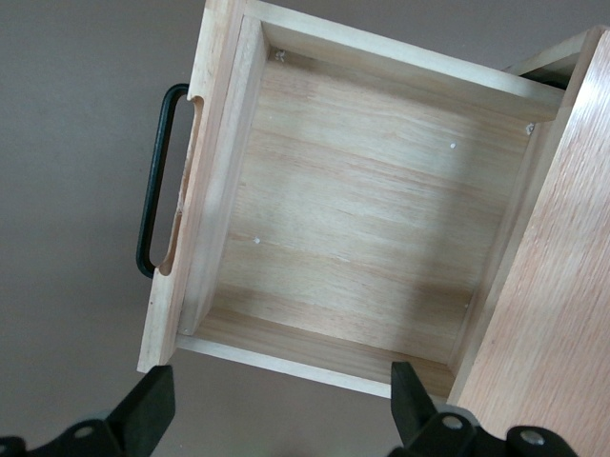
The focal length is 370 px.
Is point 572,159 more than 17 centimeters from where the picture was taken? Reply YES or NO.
YES.
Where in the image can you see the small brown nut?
I can't answer that: there isn't a small brown nut in the photo.
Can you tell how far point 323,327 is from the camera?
Approx. 39.6 centimeters.
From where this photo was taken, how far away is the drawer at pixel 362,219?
Approx. 37.1 centimeters.
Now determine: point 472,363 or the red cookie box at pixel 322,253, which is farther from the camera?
I'd need a view that shows the red cookie box, and this one doesn't.
